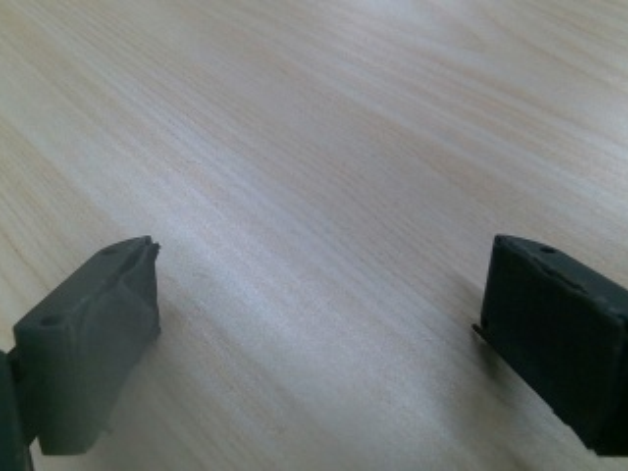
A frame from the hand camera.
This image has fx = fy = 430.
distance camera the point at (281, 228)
The camera is 11.6 centimeters from the point at (281, 228).
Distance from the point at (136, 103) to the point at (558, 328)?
13.0 centimeters
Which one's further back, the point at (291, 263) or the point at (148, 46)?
Looks like the point at (148, 46).
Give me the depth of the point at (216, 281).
That's 10.7 centimeters.
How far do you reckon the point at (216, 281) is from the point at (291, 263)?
Roughly 2.0 centimeters.
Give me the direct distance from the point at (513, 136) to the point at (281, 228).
Estimated: 7.8 centimeters.
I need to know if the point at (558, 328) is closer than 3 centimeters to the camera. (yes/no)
No.
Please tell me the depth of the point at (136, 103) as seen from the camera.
The point at (136, 103) sits about 13.5 centimeters away.
